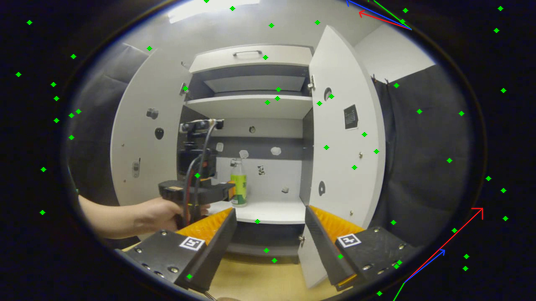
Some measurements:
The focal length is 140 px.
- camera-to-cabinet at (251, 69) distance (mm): 432
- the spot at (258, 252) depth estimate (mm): 444
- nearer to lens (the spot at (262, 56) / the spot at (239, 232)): spot at (262, 56)
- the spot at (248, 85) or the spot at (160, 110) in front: spot at (160, 110)
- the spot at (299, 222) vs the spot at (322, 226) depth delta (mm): 310
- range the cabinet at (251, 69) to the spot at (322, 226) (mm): 577
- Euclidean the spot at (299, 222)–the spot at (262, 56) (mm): 716
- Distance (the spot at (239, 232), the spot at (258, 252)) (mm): 186
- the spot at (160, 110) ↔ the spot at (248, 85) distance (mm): 452
